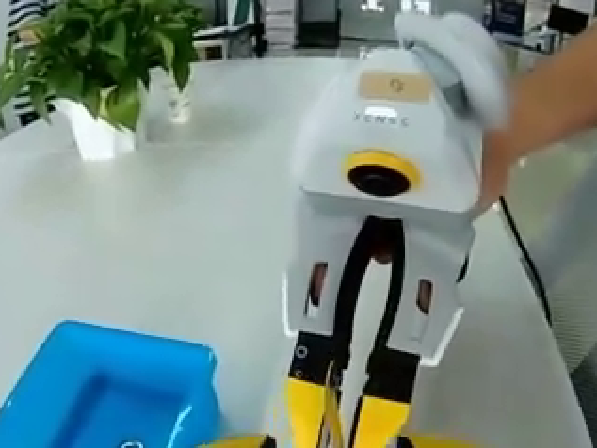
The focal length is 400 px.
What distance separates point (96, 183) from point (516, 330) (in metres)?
0.58

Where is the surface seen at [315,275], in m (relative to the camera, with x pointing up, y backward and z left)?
(-0.024, -0.182, -0.008)

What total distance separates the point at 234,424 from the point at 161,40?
1.788 ft

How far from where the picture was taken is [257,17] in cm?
183.7

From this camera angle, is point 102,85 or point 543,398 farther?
point 102,85

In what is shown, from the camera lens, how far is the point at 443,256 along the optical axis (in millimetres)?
168

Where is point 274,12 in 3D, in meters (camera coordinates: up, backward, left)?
(3.358, -5.655, 0.443)

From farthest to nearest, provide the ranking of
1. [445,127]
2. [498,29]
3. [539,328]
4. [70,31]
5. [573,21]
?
[498,29]
[573,21]
[70,31]
[539,328]
[445,127]

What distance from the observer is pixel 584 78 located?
0.19 meters

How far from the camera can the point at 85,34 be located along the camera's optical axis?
1.564ft

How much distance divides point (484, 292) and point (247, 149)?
0.44m

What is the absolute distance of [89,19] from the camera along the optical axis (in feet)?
1.62

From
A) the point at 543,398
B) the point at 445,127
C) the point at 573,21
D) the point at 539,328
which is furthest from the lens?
the point at 573,21

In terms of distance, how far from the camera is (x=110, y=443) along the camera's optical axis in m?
0.20

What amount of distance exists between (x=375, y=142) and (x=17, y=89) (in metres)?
0.60

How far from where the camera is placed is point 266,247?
1.296 feet

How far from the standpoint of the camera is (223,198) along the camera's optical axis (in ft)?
1.61

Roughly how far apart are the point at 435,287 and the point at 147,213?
39.0cm

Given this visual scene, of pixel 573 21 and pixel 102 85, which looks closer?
pixel 102 85

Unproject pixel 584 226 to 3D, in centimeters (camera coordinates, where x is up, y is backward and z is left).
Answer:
(0.3, -30.0, -26.5)

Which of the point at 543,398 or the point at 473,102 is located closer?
the point at 473,102

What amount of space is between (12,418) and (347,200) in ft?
0.75

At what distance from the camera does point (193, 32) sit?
570 millimetres
